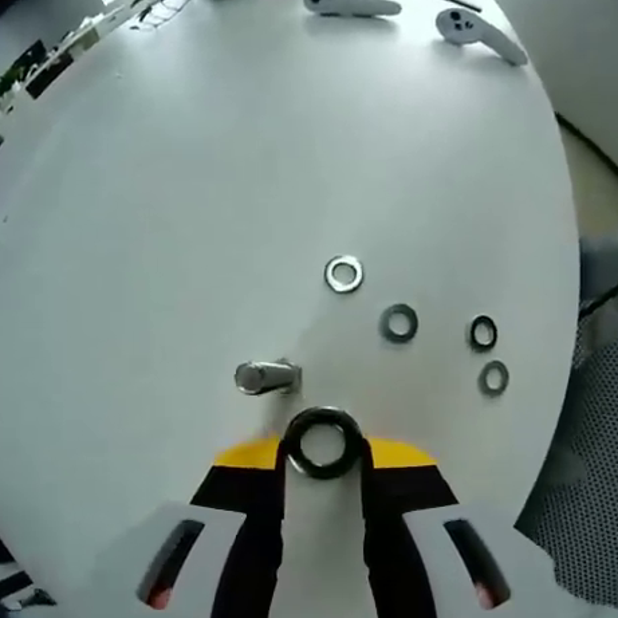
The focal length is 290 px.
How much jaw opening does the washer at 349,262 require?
1.9 cm.

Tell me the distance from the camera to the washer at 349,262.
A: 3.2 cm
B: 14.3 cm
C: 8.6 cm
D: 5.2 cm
B: 14.3 cm

